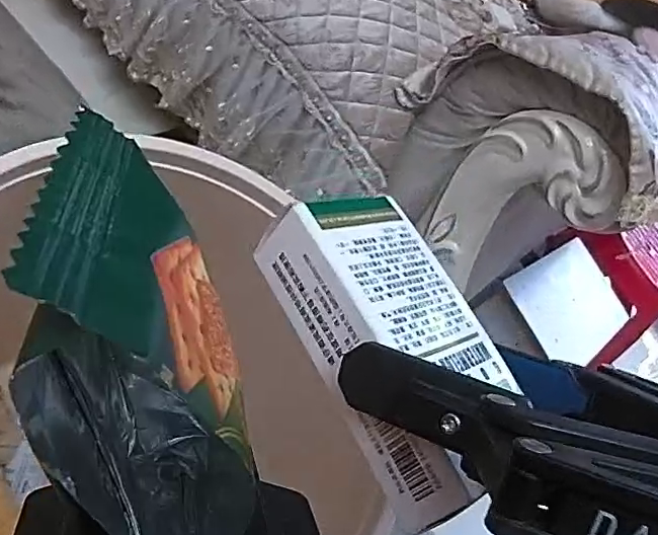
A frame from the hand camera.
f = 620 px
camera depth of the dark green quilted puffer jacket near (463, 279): Not in frame.
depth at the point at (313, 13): 64.3 cm.
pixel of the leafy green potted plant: Not in this picture.
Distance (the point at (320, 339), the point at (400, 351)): 2.8 cm.
